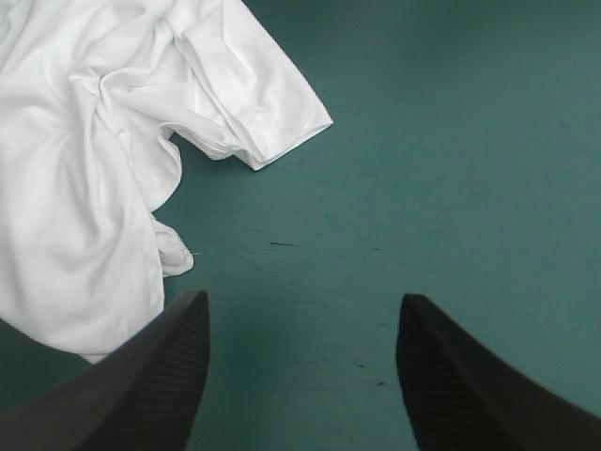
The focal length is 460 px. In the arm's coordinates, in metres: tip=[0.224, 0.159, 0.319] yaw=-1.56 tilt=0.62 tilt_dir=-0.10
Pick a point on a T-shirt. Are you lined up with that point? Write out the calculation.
T-shirt: pixel (94, 141)
Where the gripper would land, going straight down: (271, 324)
Gap right in the image ≈ -0.131 m
Gap up in the image ≈ 0.122 m
Image right, in the arm's axes = (cos(yaw), sin(yaw)) = (cos(-1.56), sin(-1.56)) = (0.011, -1.000)
Image up, in the arm's axes = (-sin(yaw), cos(yaw)) = (1.000, 0.011)
Move = gap right × image right + gap up × image up = -0.131 × (0.011, -1.000) + 0.122 × (1.000, 0.011) = (0.121, 0.132) m
Goal = tip + move = (0.224, 0.159) + (0.121, 0.132) = (0.345, 0.291) m
Distance to move = √(0.121² + 0.132²) = 0.179 m
Lined up (within 0.02 m)? 0.179 ≥ 0.02, so no
